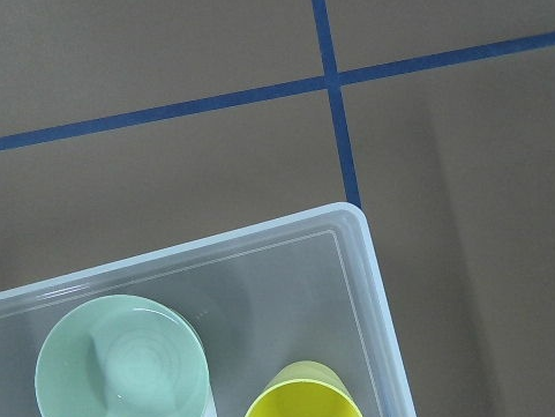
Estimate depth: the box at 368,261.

Around 31.8 centimeters

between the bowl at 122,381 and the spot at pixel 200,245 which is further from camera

The bowl at 122,381

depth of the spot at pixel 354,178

Around 40.1 centimeters

